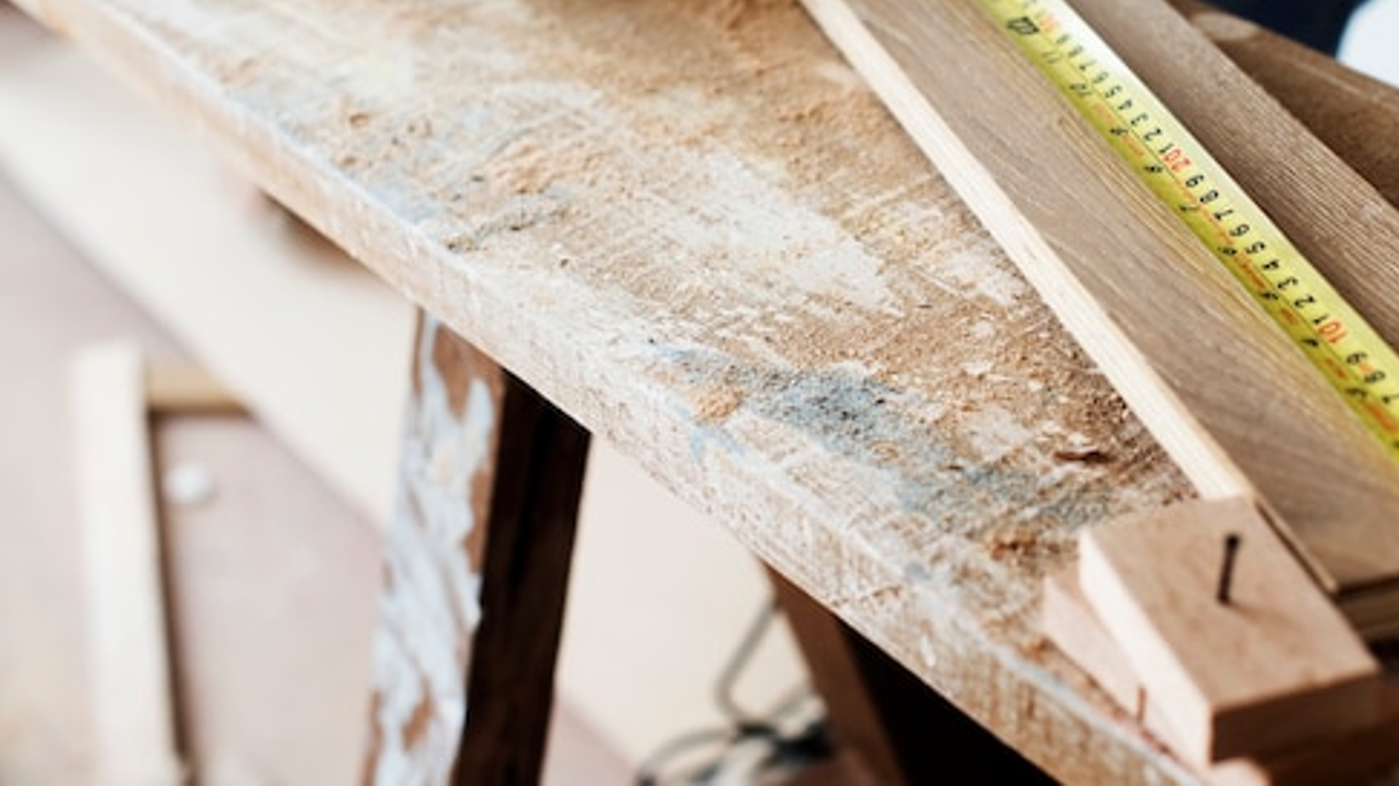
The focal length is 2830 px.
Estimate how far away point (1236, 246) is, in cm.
115.5
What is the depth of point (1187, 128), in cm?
123.7
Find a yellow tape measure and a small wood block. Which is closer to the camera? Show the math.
Yellow tape measure: pixel (1132, 122), depth ≈ 123.6 cm
Small wood block: pixel (1233, 640), depth ≈ 95.4 cm
Depths: 95.4 < 123.6
Closer: small wood block
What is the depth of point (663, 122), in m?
1.304
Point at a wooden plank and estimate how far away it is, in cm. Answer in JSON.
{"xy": [1083, 205], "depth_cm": 117.2}
